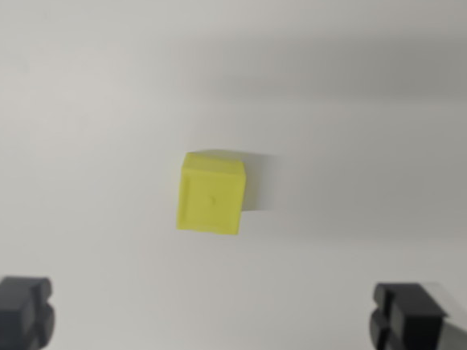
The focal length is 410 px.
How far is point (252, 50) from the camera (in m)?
0.35
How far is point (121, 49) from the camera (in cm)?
35.3
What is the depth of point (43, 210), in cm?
39.9
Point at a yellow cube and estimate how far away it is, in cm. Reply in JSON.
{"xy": [212, 188], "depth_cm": 33.2}
